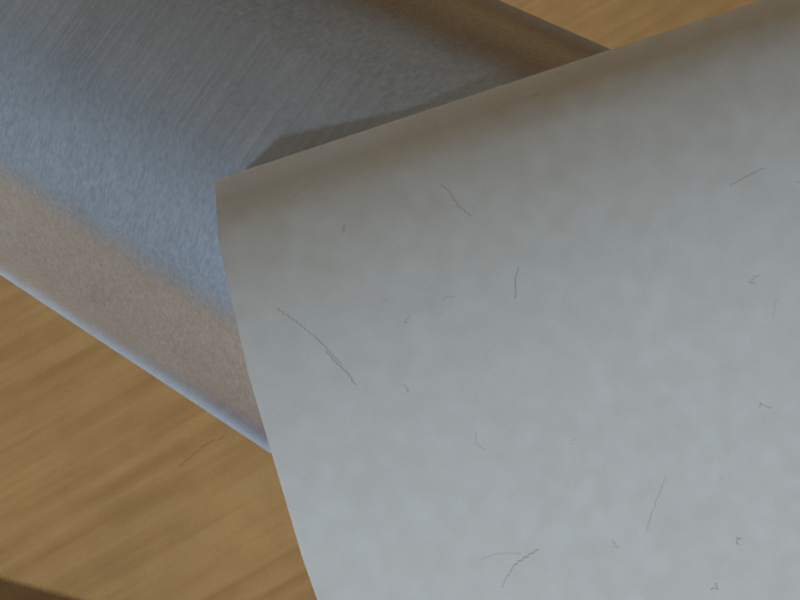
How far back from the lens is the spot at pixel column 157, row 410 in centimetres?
Close to 74.9 centimetres.
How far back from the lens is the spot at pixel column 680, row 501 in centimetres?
Close to 21.8 centimetres.
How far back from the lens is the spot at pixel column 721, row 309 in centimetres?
Close to 22.0 centimetres.
